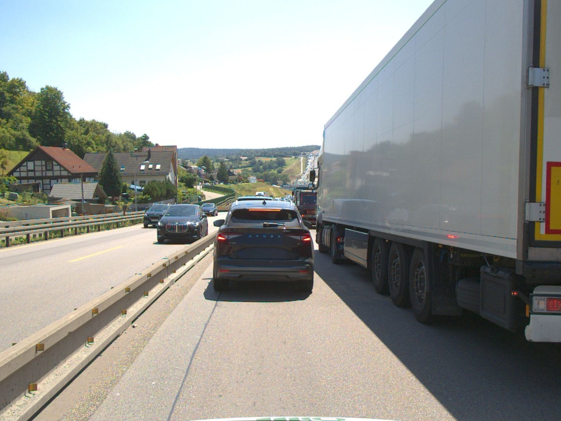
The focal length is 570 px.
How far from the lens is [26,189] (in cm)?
7879

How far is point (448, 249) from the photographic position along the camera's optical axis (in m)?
6.81

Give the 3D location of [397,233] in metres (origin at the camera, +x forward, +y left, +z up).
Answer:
(8.73, -1.80, -0.33)

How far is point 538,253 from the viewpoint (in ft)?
14.9

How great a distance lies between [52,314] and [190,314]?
80.7 inches

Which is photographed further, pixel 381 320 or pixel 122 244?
pixel 122 244

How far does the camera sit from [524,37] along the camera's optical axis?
4.71 m

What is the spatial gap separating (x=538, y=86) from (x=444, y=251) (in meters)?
2.70

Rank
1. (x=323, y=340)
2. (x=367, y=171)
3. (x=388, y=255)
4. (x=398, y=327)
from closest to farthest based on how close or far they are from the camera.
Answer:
(x=323, y=340) < (x=398, y=327) < (x=388, y=255) < (x=367, y=171)

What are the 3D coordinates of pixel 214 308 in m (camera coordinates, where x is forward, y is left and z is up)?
(8.90, 1.04, -1.48)

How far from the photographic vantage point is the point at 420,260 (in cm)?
816

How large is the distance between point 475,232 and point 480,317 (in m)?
1.46

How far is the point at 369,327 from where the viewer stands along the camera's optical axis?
7309 mm

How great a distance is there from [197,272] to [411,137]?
675cm

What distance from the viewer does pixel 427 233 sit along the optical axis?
7330 mm

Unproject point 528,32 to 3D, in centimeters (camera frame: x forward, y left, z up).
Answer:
(473, -206, 141)

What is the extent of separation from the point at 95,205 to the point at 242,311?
64649 mm

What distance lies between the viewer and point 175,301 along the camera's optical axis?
913 cm

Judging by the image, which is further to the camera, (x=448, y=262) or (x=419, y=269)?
(x=419, y=269)

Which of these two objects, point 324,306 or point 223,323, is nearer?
point 223,323

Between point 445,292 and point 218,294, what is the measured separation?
173 inches

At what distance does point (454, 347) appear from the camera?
20.7ft

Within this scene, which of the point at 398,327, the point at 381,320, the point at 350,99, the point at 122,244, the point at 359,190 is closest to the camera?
the point at 398,327
